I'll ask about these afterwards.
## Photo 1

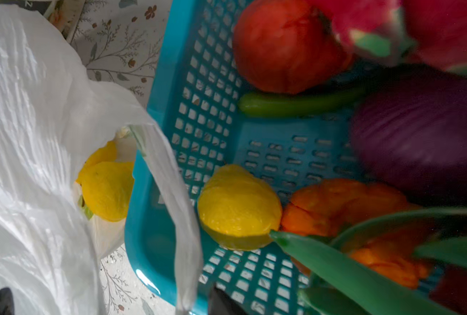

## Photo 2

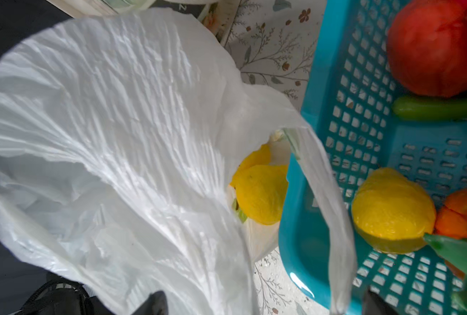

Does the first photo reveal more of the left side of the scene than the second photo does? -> no
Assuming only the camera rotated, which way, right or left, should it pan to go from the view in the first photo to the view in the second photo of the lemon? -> left
